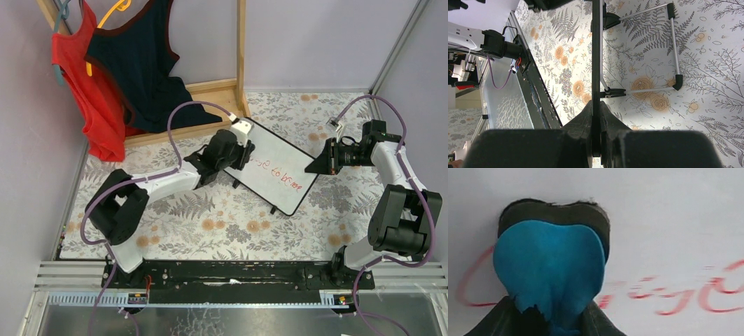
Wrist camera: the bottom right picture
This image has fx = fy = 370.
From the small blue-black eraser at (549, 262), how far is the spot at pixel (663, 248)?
around 42mm
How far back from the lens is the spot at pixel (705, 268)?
around 145mm
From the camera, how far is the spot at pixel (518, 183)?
around 111mm
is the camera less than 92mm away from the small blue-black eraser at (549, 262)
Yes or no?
no
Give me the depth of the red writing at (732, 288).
around 154mm
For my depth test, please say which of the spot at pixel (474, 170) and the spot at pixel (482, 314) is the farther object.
the spot at pixel (482, 314)
